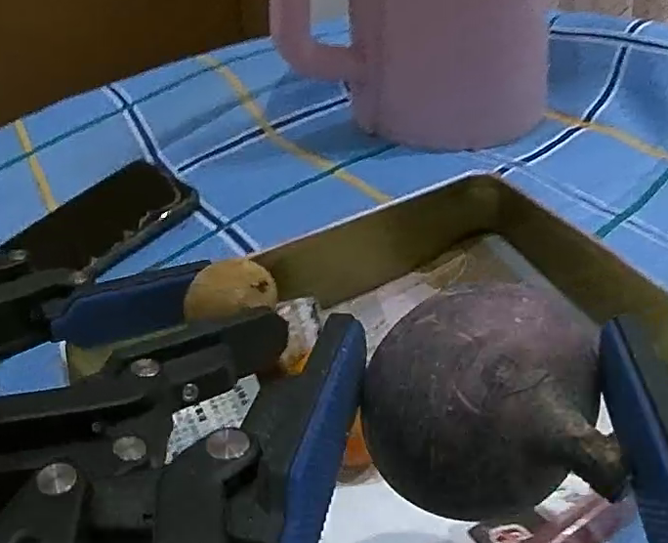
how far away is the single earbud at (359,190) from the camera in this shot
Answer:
no single earbud in view
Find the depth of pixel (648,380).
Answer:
approx. 8.8 centimetres
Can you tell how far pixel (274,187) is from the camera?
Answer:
approx. 35.1 centimetres
